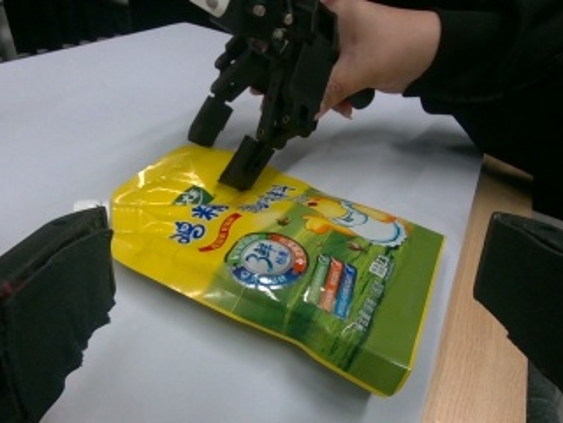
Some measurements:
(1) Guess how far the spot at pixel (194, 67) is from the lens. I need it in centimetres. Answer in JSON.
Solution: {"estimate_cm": 47}
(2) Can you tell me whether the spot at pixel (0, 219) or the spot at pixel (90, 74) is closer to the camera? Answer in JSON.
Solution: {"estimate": "spot at pixel (0, 219)"}
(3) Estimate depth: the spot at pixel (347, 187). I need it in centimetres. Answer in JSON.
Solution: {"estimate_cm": 30}
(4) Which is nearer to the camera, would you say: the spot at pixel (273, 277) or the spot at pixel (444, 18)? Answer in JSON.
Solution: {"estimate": "spot at pixel (273, 277)"}
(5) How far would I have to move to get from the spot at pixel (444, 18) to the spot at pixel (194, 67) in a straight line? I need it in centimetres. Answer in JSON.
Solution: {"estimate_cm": 30}
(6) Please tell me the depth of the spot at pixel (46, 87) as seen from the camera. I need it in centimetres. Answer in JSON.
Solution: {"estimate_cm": 38}
